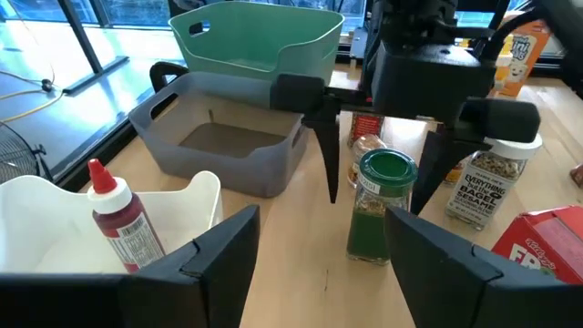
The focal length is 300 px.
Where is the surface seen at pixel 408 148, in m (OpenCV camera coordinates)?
(0.162, -0.025, 0.418)

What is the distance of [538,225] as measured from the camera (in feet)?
0.543

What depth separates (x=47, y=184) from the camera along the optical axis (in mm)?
271

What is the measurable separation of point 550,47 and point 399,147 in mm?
487

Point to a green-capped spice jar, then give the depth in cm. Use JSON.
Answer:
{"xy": [374, 207], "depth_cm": 23.0}

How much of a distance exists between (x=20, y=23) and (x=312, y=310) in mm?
5141

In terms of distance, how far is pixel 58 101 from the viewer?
229.7cm

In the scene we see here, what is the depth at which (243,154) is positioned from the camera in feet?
1.344

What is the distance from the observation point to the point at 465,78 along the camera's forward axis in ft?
0.503

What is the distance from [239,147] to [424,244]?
367 millimetres

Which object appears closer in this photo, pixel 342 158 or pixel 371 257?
pixel 371 257

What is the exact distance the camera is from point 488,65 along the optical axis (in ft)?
0.496

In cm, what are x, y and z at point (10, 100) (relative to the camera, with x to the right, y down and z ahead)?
(-224.3, -52.3, 231.0)

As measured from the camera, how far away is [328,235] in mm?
310

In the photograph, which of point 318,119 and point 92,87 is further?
point 92,87

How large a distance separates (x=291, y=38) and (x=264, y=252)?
427 mm

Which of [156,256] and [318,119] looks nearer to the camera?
[318,119]

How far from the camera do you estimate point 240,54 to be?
0.626m
